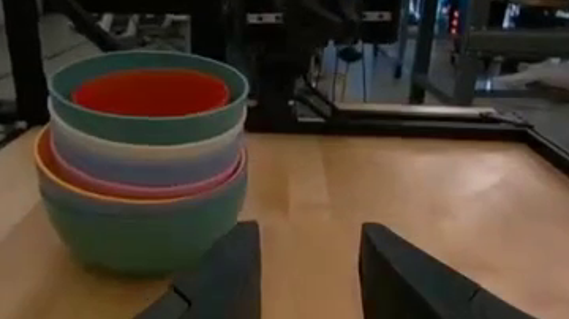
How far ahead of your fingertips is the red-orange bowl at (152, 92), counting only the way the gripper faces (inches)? 13.6
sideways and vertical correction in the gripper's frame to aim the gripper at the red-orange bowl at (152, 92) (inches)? left by 3.9, then down by 1.9
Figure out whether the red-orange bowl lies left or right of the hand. left
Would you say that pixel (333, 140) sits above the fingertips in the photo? yes
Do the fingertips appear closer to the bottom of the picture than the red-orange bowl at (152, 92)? yes
